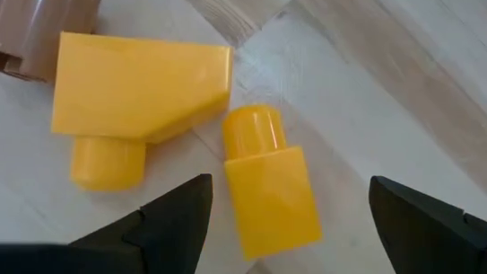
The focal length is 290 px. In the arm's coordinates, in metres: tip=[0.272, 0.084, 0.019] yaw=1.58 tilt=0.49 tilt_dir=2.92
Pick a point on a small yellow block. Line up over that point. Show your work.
Small yellow block: at (269, 182)
Spot straight below the gripper: (290, 186)
Error right in the image ≈ -0.008 m
Error up in the image ≈ 0.001 m
Image right, in the arm's axes = (cos(yaw), sin(yaw)) = (cos(1.58), sin(1.58)) = (-0.009, 1.000)
Image up, in the arm's axes = (-sin(yaw), cos(yaw)) = (-1.000, -0.009)
Move = error right × image right + error up × image up = -0.008 × (-0.009, 1.000) + 0.001 × (-1.000, -0.009) = (-0.001, -0.008) m
New position = tip + move = (0.272, 0.084) + (-0.001, -0.008) = (0.271, 0.076) m
Distance to move = √((-0.001)² + (-0.008)²) = 0.008 m
Lined up before the move (within 0.02 m)? 0.008 < 0.02, so yes
